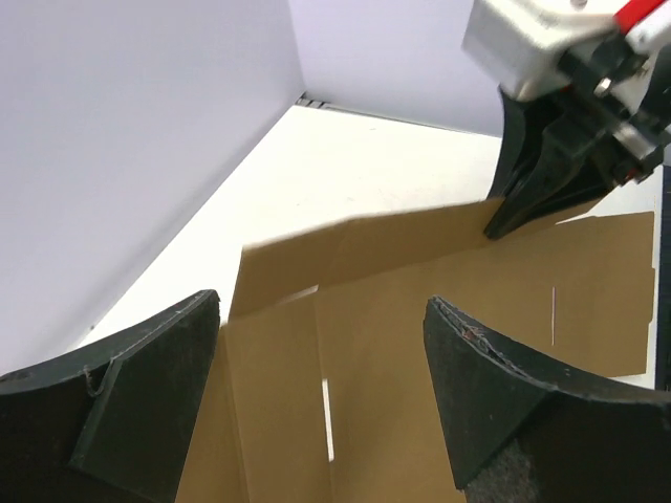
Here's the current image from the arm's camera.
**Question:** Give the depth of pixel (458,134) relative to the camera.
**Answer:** 30.5 inches

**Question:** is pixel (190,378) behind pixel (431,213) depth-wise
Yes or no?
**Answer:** no

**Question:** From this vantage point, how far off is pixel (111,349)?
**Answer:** 3.5 inches

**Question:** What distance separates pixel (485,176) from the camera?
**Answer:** 27.3 inches

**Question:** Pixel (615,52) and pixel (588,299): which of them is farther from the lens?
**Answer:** pixel (588,299)

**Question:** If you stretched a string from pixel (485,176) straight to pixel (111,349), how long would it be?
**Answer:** 27.4 inches

